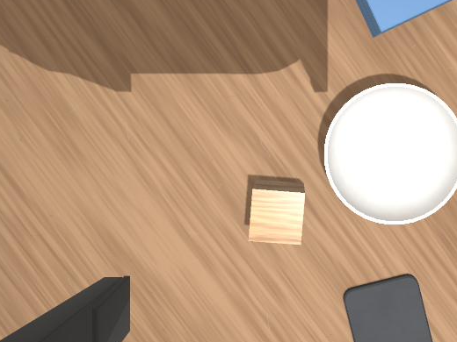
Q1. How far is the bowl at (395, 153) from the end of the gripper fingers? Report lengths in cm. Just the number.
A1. 34.0

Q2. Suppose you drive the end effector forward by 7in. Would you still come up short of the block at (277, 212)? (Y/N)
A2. Y

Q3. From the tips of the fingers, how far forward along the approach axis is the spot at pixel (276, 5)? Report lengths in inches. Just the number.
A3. 12.8

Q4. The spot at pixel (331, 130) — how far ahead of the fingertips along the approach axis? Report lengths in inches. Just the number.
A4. 11.3

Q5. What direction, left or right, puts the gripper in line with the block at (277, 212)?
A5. left

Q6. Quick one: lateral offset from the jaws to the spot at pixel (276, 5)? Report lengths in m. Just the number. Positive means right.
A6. -0.020

